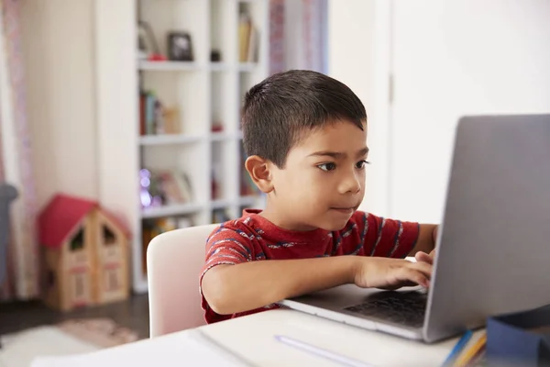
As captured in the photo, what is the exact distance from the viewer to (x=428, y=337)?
814mm

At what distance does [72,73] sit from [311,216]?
321 centimetres

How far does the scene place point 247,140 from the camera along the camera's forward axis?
130 centimetres

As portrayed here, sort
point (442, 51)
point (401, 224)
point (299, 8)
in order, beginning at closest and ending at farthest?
point (401, 224) → point (442, 51) → point (299, 8)

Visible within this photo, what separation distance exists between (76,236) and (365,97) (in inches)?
80.5

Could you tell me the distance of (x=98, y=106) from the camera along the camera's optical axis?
4.11 meters

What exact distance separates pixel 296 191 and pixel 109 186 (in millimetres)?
3125

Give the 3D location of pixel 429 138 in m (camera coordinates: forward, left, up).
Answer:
(2.29, -0.50, 0.15)

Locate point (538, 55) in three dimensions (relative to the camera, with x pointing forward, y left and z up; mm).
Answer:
(1913, -717, 348)

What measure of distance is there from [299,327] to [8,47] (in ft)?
10.5

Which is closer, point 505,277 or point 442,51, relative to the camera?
point 505,277

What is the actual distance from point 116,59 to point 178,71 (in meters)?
0.47

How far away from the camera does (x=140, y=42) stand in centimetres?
405

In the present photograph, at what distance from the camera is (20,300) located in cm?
383

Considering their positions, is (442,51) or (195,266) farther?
(442,51)

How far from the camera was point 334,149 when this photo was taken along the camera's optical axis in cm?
113

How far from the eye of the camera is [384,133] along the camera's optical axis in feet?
7.96

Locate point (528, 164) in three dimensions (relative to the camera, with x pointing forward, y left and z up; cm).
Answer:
(82, -29, 2)

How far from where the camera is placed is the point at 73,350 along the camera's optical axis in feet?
9.91

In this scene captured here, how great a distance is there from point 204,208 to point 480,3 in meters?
2.51

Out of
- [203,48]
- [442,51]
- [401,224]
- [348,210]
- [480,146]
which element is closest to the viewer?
[480,146]

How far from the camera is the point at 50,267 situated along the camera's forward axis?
3795 millimetres

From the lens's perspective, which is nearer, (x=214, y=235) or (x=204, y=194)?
(x=214, y=235)
